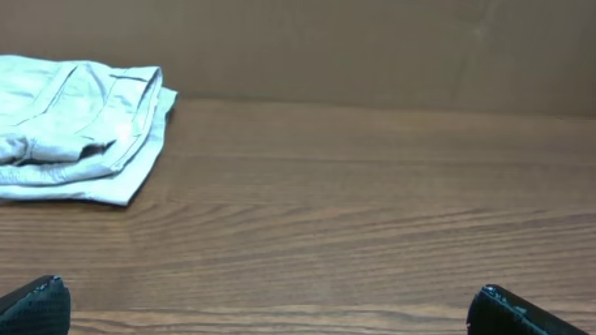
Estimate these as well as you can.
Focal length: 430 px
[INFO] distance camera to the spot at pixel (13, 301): 7.5 centimetres.
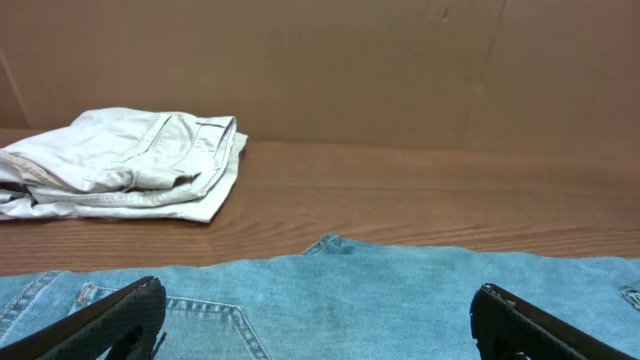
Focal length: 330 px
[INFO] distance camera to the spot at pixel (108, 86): 55.9 centimetres.
